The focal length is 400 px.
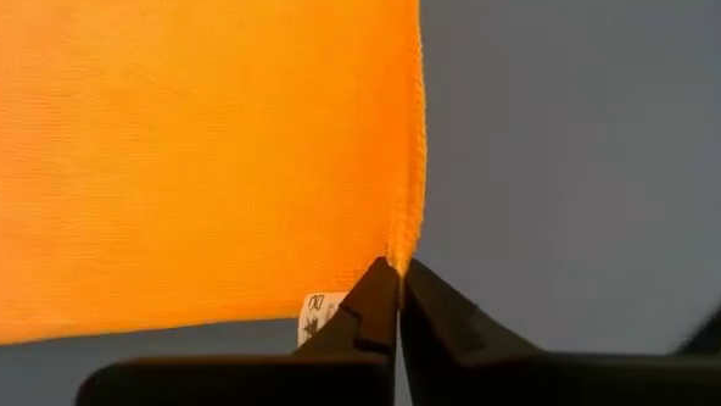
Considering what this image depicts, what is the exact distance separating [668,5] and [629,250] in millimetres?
183

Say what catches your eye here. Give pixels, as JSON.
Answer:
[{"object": "small white tag", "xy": [320, 315]}]

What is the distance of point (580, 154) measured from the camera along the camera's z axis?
0.248m

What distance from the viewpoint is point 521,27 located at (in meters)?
0.228

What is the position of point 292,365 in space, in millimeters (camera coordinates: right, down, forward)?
(-6, 14, 34)

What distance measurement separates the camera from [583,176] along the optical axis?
24.9cm

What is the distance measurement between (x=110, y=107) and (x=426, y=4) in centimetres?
15.3

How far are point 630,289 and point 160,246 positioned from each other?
289 mm

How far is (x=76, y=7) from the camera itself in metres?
0.139

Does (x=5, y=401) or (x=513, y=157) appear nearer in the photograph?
(x=5, y=401)

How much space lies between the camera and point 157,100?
0.148 meters

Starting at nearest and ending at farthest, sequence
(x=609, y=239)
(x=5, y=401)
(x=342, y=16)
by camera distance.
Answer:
(x=5, y=401) < (x=342, y=16) < (x=609, y=239)

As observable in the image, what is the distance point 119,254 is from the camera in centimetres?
14.0

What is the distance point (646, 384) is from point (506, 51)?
0.727ft

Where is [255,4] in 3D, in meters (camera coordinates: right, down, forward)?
(-0.043, -0.082, 0.161)

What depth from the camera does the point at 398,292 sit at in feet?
0.275

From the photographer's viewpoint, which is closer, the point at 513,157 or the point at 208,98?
the point at 208,98

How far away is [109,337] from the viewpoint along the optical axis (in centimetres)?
13.9
